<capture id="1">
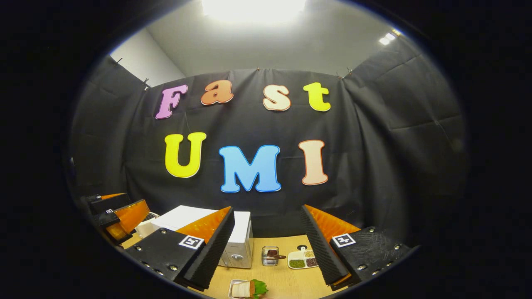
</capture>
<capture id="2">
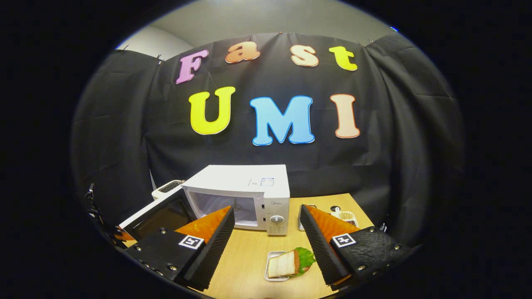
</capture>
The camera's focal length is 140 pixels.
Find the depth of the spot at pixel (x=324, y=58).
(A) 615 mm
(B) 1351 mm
A
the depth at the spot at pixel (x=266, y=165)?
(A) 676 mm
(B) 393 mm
A
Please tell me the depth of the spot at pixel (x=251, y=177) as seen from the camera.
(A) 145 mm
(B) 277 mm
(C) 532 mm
C
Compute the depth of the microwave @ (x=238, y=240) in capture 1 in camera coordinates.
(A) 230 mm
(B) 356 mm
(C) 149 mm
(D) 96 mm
B
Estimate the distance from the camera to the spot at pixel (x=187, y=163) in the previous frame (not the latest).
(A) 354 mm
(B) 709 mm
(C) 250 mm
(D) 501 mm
B
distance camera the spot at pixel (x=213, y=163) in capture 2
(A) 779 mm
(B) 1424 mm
A
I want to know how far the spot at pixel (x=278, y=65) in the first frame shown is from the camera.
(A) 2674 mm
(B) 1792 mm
B
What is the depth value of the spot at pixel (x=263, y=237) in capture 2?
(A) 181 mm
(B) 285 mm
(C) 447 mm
C
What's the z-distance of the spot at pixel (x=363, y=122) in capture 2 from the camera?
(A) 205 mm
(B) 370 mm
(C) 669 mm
C
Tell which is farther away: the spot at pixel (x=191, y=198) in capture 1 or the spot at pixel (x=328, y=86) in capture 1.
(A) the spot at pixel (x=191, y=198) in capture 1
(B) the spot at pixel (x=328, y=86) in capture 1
B
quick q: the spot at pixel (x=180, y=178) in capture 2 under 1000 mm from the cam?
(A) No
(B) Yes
B
